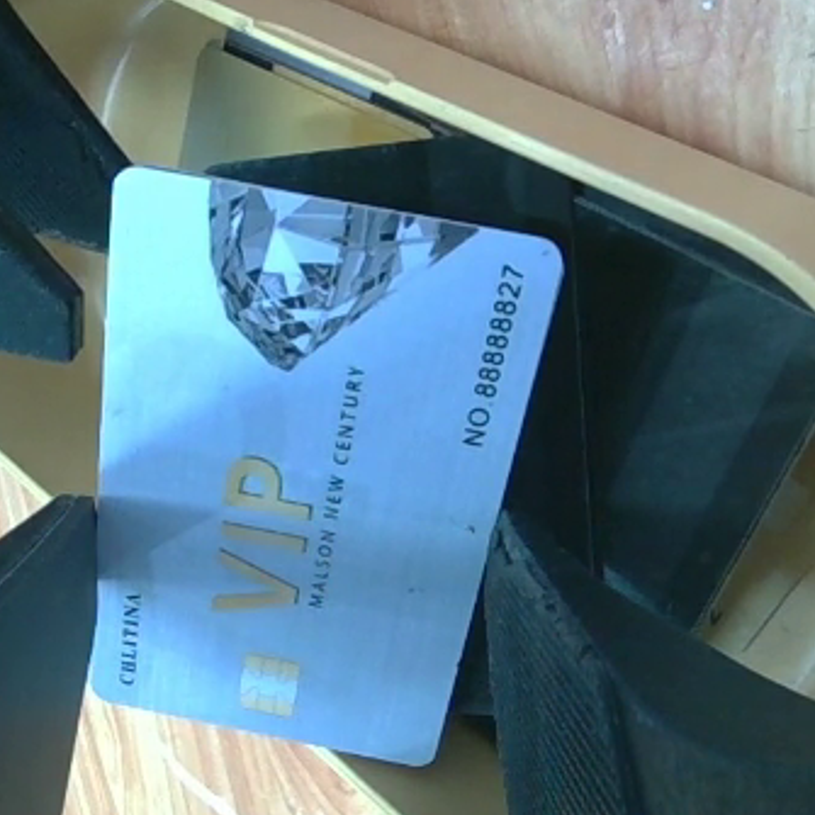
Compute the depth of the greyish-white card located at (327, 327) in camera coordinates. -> The greyish-white card located at (327, 327) appears at a camera distance of 13 cm.
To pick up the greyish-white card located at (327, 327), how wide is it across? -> From the image, the width of the greyish-white card located at (327, 327) is estimated at 5 cm.
